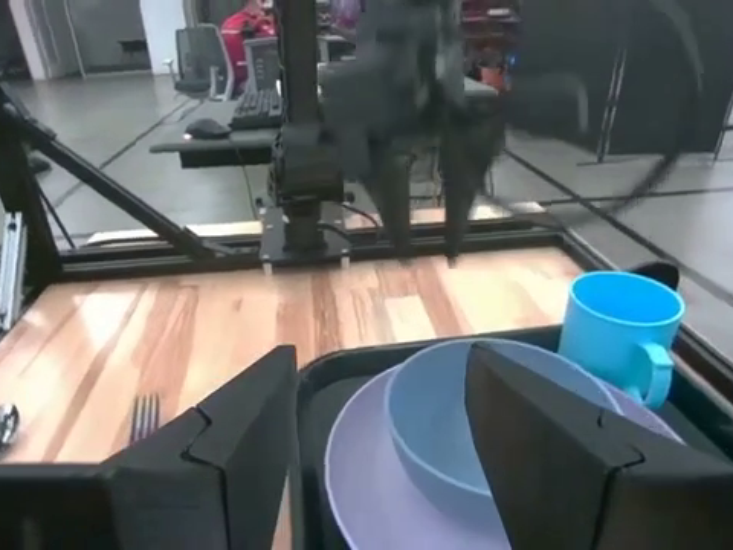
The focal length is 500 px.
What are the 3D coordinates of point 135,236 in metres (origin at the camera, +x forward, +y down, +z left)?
(0.761, -0.061, 0.366)

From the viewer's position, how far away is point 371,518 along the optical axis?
0.329 meters

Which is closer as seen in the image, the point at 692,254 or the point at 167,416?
the point at 167,416

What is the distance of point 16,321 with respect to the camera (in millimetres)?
581

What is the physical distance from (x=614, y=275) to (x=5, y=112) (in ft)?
2.251

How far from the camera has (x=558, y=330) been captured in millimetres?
515

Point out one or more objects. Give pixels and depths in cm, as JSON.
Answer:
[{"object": "light blue cup", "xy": [622, 327], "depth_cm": 39.9}]

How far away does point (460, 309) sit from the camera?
23.28 inches

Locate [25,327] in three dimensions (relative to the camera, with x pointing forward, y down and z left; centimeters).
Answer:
(57.1, 6.4, 41.3)

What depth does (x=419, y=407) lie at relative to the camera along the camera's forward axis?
0.375m

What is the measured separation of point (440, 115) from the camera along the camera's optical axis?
29.8 centimetres

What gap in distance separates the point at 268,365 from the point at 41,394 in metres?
0.489

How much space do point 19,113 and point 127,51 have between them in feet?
14.603

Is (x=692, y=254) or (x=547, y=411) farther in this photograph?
(x=692, y=254)

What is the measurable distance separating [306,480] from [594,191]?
11.342 ft

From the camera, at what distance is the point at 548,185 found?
11.386 feet

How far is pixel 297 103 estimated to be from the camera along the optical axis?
57.8 centimetres

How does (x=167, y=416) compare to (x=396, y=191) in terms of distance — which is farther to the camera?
(x=167, y=416)
